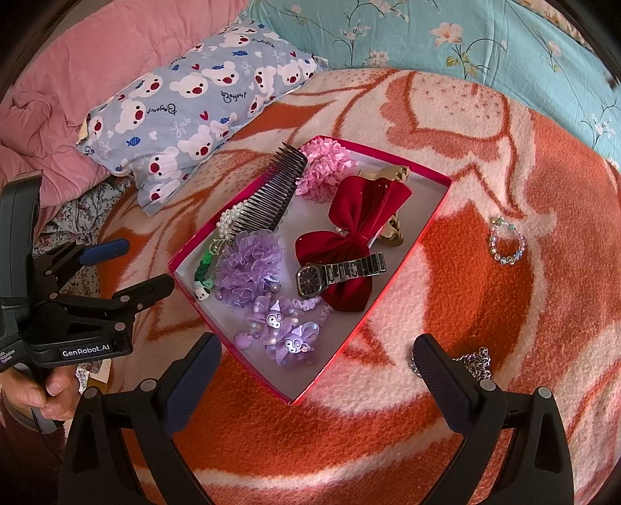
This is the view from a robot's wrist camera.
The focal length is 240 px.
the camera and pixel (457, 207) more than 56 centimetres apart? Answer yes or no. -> No
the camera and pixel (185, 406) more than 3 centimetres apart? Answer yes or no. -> Yes
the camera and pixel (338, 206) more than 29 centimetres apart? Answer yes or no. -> No
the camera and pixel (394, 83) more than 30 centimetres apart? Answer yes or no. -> Yes
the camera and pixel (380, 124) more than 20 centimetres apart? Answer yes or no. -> Yes
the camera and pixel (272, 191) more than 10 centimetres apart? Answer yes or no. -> Yes
